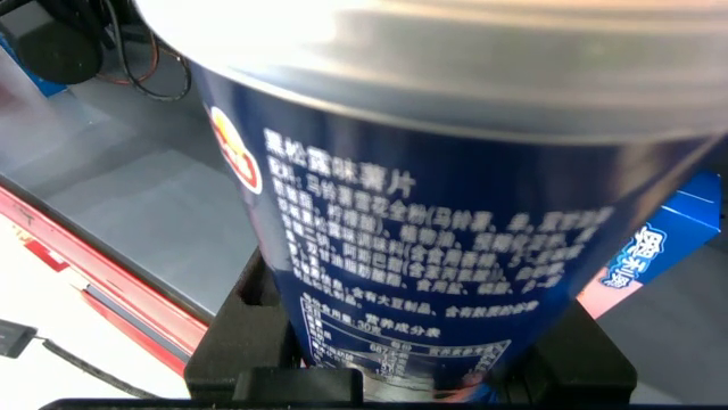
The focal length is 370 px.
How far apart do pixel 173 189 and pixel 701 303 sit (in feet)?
1.553

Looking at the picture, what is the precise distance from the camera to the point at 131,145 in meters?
0.417

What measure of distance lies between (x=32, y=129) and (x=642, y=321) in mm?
645

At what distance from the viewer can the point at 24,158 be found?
0.404 meters

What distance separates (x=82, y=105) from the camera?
45.9cm

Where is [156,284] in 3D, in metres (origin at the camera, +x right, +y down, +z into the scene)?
(-0.181, 0.070, 0.326)

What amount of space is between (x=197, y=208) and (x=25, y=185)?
190 millimetres

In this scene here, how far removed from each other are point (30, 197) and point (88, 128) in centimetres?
10.3

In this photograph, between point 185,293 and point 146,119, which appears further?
point 146,119

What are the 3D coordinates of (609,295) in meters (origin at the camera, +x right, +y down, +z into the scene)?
(0.162, 0.060, 0.244)

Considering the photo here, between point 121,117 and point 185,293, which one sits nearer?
point 185,293

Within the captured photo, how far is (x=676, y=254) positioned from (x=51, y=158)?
55.3 cm

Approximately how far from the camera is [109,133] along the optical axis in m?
0.428

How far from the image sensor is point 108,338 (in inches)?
52.73

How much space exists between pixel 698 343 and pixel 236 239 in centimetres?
37.3

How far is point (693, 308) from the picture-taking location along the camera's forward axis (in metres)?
0.287

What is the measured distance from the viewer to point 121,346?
4.349ft

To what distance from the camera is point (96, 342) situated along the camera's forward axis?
52.20 inches

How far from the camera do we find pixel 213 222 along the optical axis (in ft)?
1.149

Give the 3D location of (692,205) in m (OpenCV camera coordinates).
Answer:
(0.165, 0.001, 0.185)
